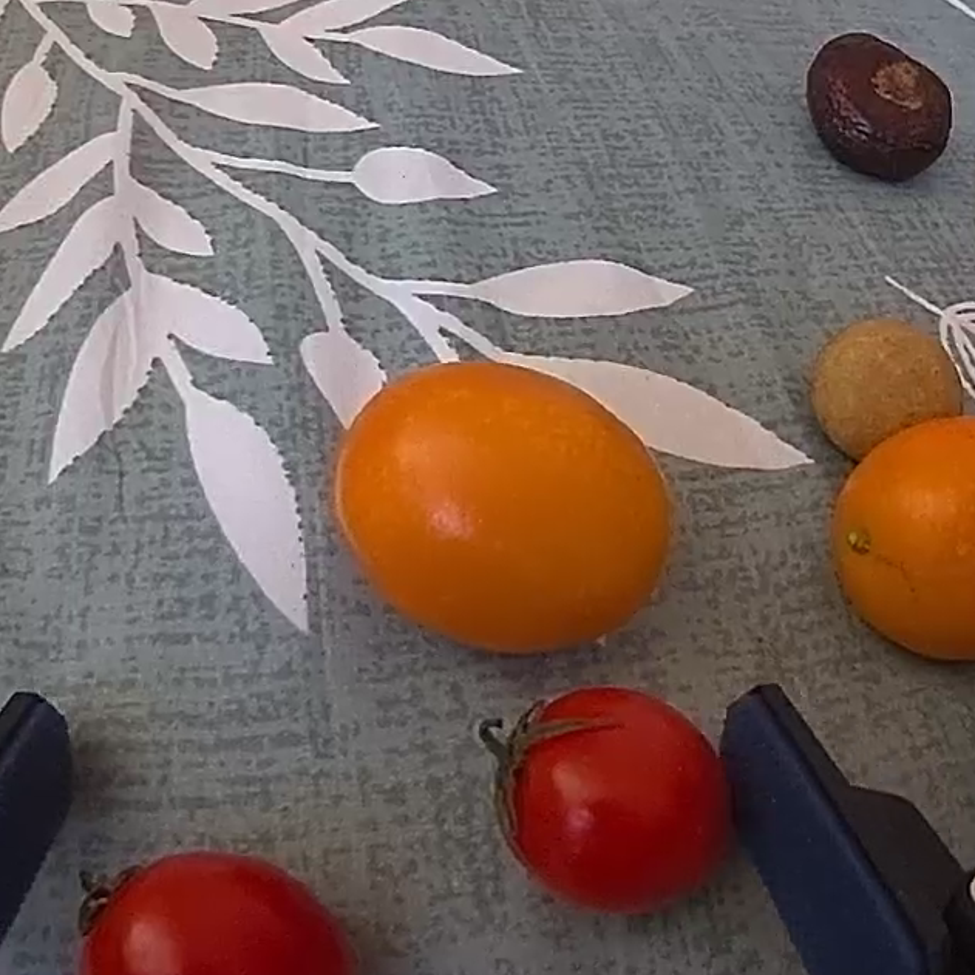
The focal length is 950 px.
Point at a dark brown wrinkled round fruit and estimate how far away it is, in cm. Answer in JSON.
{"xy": [881, 110], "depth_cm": 19.2}
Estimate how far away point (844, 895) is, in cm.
7.5
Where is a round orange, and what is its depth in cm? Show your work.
Location: (502, 507)
Edge pixels: (334, 507), (669, 507)
Apparent size = 669 - 334 = 335 px
True size ≈ 4.2 cm
Distance = focal length × true size / apparent size = 950 × 4.2 / 335 = 11.9 cm
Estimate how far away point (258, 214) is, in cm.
18.4
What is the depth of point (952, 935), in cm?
6.3
